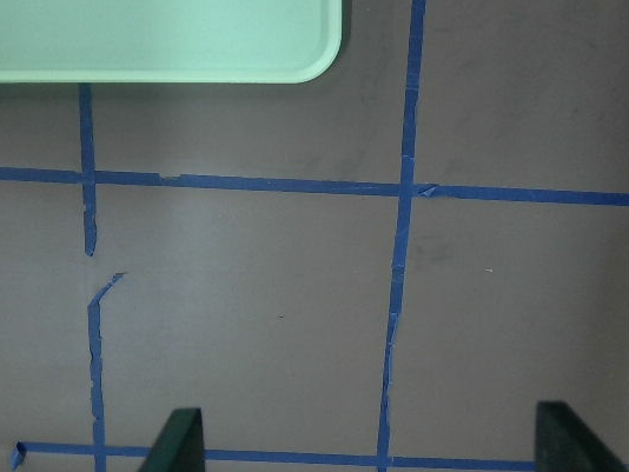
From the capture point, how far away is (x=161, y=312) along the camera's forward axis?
450 mm

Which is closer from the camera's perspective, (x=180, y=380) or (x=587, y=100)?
(x=587, y=100)

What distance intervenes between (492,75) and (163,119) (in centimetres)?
24.8

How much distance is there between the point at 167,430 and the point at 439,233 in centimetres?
32.9

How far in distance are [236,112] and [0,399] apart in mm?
318

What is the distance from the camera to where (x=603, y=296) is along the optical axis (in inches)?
17.44

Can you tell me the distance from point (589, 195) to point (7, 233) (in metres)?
0.457

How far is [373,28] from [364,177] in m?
0.109

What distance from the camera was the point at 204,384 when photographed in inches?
18.37

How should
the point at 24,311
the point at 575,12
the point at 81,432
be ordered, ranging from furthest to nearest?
the point at 81,432 > the point at 24,311 > the point at 575,12

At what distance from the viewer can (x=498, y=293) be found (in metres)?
0.443

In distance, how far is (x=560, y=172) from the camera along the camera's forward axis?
41.7cm

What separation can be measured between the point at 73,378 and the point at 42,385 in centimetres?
2.7

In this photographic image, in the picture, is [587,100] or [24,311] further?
[24,311]

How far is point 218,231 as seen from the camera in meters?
0.432

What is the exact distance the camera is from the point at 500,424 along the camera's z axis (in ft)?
1.555

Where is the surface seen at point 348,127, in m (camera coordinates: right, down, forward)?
(0.025, -0.082, 0.410)

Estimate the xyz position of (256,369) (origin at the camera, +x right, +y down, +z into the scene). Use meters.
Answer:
(-0.049, 0.111, 0.463)

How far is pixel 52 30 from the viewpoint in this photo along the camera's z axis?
0.392 meters

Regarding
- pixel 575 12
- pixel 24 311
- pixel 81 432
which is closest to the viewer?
pixel 575 12

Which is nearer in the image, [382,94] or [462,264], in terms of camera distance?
[382,94]

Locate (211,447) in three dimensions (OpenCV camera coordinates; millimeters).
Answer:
(-90, 184, 482)

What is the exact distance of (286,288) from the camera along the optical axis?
444 millimetres
